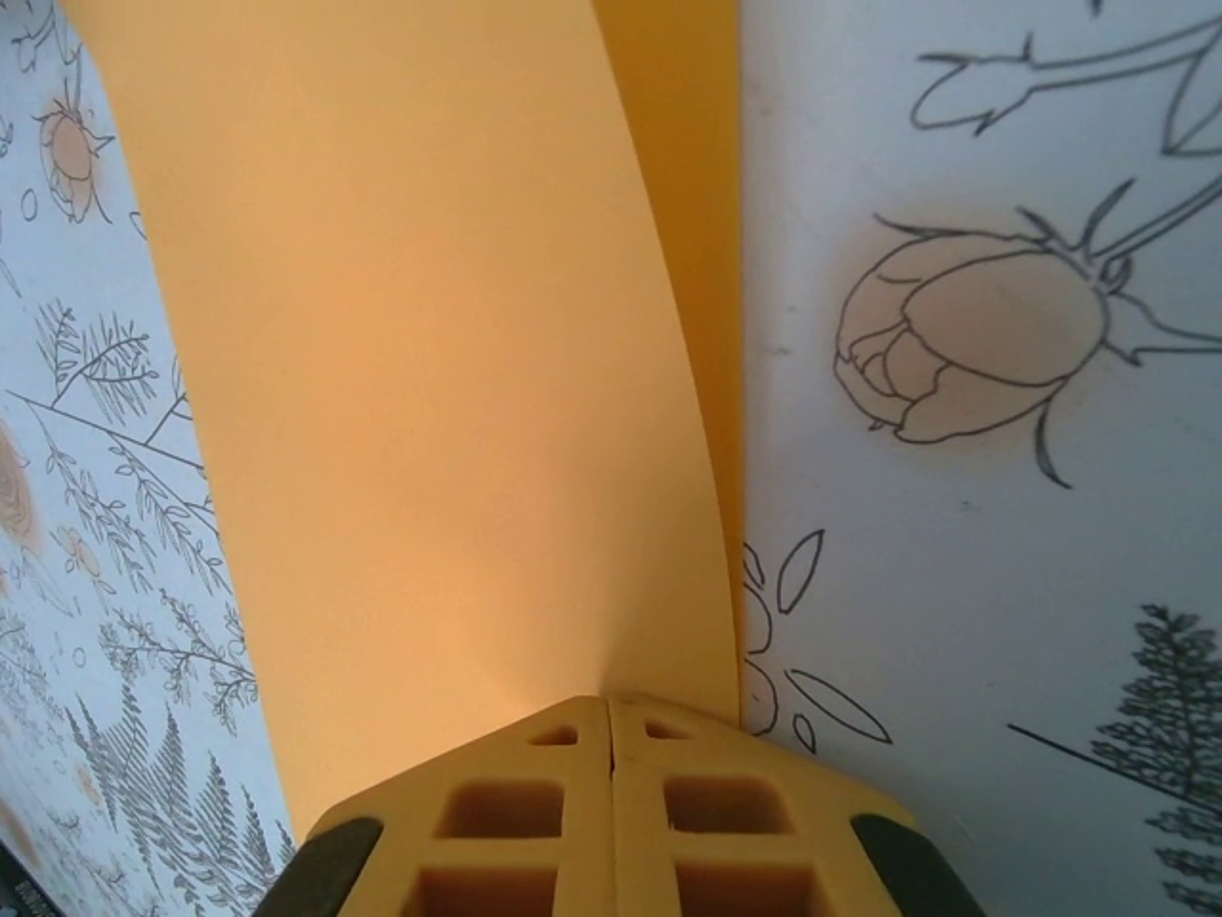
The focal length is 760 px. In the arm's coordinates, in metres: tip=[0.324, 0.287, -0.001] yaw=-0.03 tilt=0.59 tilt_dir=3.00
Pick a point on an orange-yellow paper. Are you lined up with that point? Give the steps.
Orange-yellow paper: pixel (392, 191)
Going straight down, the gripper lands at: (617, 731)
Gap right in the picture ~ -0.028 m
Gap up in the picture ~ 0.063 m
Picture right, in the arm's axes = (cos(yaw), sin(yaw)) = (cos(-0.03), sin(-0.03)) = (1.000, -0.030)
Picture up, in the arm's axes = (-sin(yaw), cos(yaw)) = (0.030, 1.000)
Move = gap right * picture right + gap up * picture up = -0.028 * (1.000, -0.030) + 0.063 * (0.030, 1.000) = (-0.026, 0.064) m
Goal = tip + move = (0.324, 0.287) + (-0.026, 0.064) = (0.298, 0.351) m
Length of the move = sqrt((-0.026)**2 + 0.064**2) = 0.069 m
Lined up (within 0.02 m)? 0.069 >= 0.02, so no
